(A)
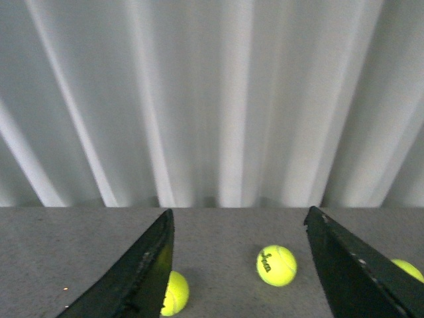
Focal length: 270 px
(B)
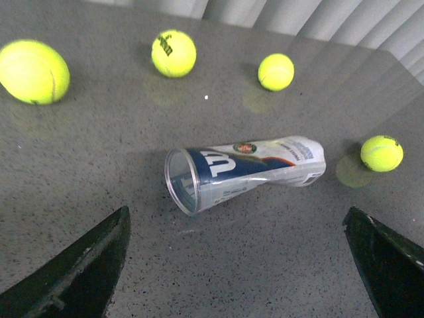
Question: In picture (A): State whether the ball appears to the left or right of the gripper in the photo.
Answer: right

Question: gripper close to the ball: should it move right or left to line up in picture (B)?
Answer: left

